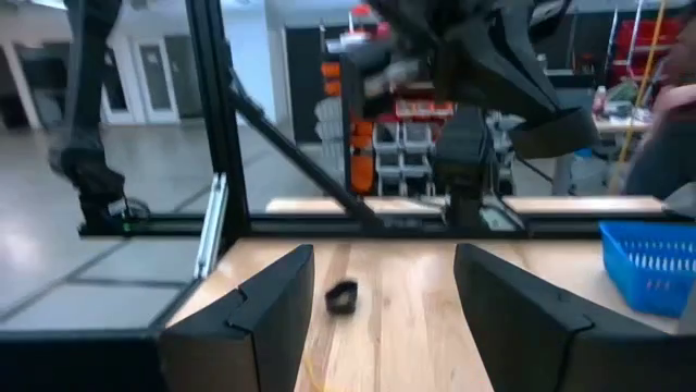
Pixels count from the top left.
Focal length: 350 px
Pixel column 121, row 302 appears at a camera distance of 1802 mm.
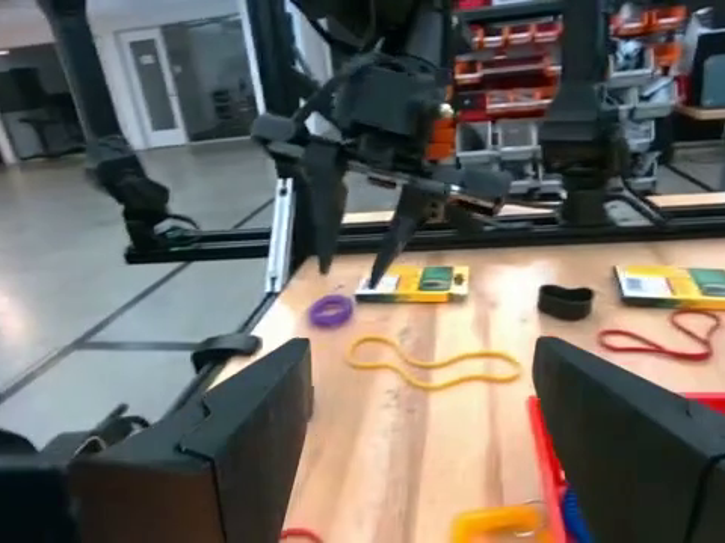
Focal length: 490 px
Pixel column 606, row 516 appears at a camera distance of 78 mm.
